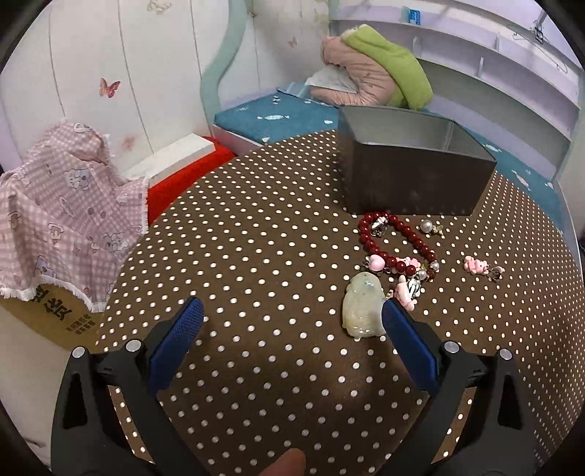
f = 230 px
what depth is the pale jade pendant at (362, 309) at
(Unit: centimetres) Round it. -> 13 centimetres.
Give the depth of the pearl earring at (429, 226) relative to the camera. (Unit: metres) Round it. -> 0.16 metres.
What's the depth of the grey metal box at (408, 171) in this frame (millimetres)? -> 150 millimetres.
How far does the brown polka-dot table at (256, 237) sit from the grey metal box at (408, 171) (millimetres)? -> 131 millimetres.
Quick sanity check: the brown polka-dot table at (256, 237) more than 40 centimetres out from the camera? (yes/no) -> No.
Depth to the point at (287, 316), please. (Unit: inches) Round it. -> 5 inches.
